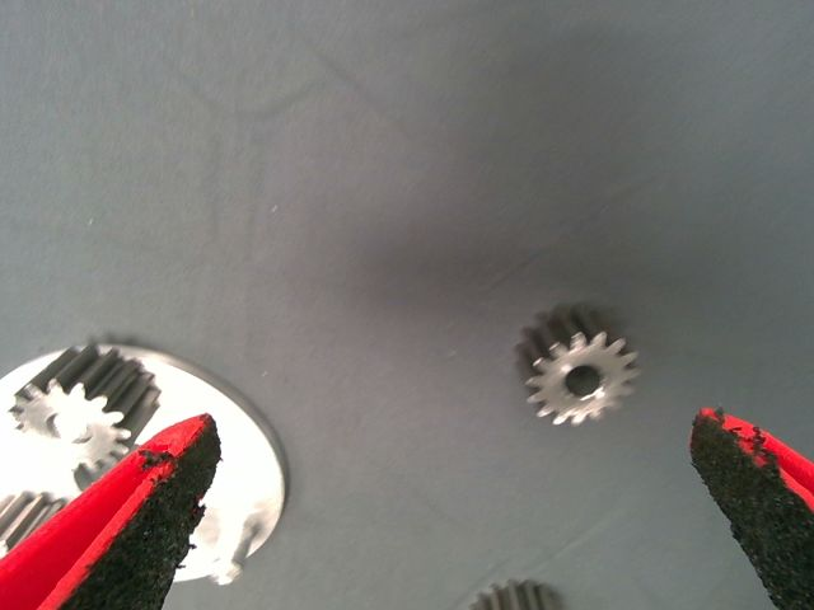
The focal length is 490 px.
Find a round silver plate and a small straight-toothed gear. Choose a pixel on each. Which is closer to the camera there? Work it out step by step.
Round silver plate: pixel (244, 498), depth ~ 22.7 cm
Small straight-toothed gear: pixel (580, 371), depth ~ 19.9 cm
Compare the depths: 19.9 < 22.7
Closer: small straight-toothed gear
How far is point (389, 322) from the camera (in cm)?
20.3
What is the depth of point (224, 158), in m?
0.17
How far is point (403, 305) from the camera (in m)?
0.20
